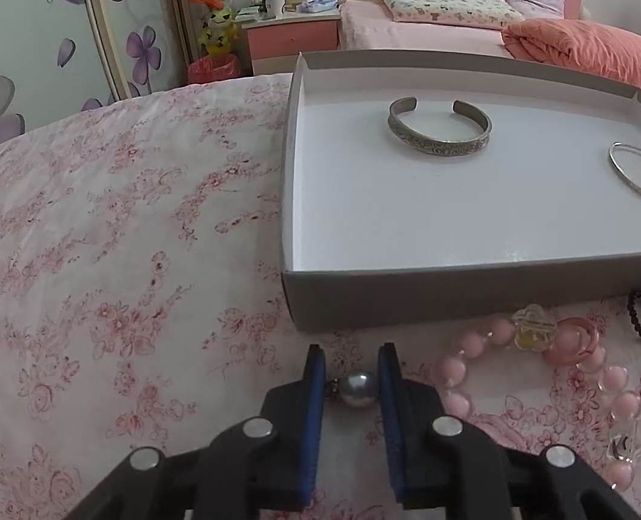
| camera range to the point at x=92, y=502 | 49 mm |
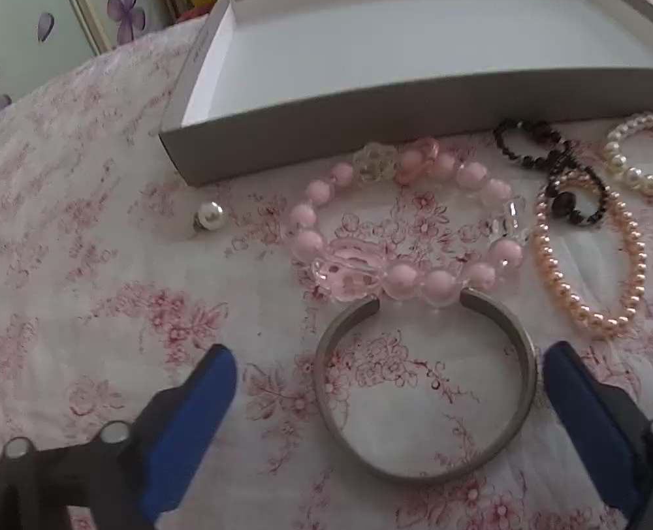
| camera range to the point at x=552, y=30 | 218 mm |
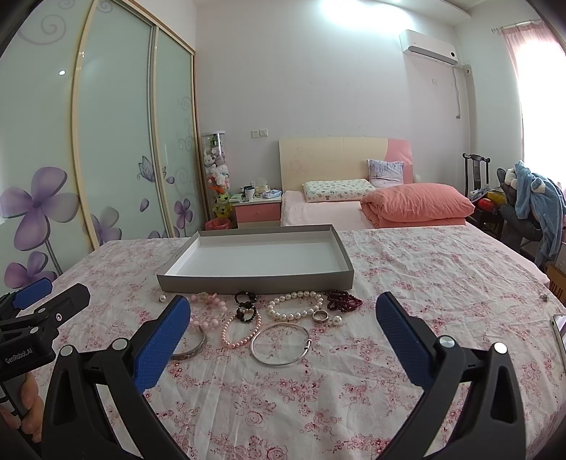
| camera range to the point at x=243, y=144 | 2280 mm |
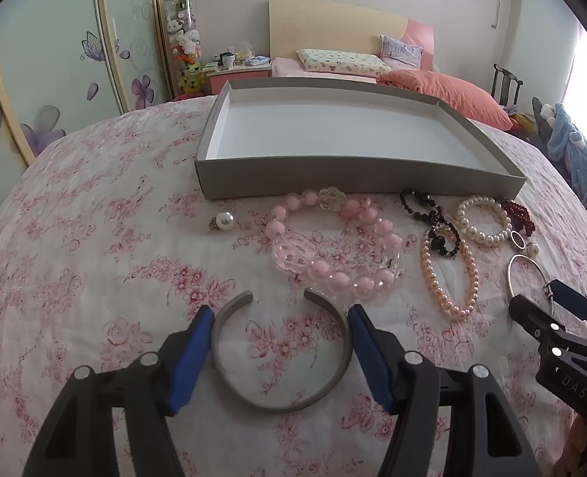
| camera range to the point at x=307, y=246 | 154 mm |
